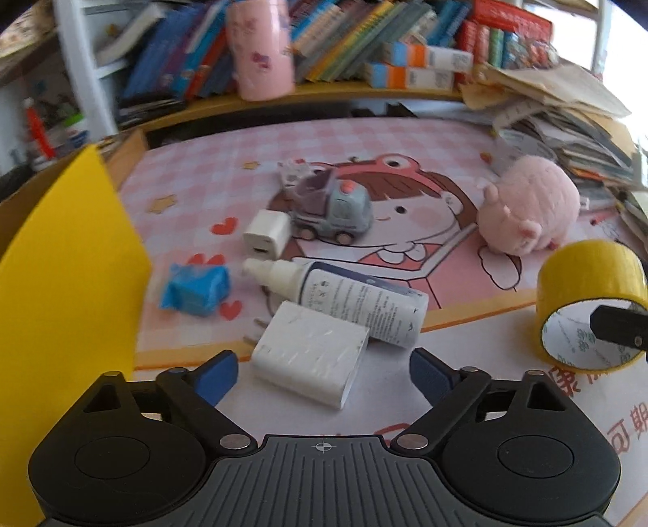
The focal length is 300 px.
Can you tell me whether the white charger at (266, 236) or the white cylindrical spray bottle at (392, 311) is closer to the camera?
the white cylindrical spray bottle
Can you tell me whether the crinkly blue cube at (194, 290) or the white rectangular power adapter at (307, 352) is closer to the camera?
the white rectangular power adapter
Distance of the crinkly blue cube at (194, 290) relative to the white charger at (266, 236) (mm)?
about 61 mm
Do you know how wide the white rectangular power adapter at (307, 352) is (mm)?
about 50 mm
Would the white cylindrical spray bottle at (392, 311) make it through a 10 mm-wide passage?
no
